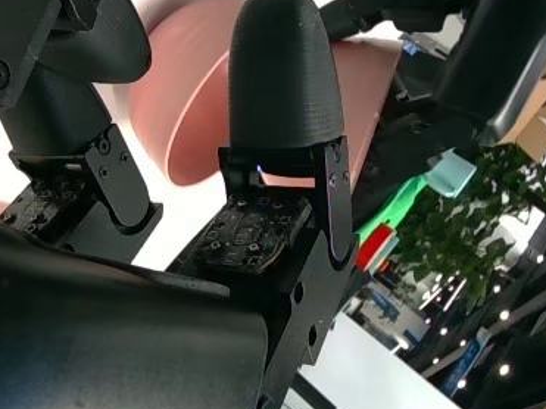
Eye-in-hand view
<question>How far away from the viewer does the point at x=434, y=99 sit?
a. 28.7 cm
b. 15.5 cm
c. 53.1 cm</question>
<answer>a. 28.7 cm</answer>
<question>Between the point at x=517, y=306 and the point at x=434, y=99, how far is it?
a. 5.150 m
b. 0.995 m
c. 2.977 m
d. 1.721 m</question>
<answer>a. 5.150 m</answer>
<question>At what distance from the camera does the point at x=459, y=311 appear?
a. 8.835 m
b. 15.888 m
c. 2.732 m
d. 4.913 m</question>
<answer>d. 4.913 m</answer>
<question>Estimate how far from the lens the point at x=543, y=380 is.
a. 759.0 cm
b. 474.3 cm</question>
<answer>b. 474.3 cm</answer>
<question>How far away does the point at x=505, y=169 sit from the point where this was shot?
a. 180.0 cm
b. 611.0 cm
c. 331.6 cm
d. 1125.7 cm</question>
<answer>c. 331.6 cm</answer>
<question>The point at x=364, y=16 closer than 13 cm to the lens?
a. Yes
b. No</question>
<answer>b. No</answer>
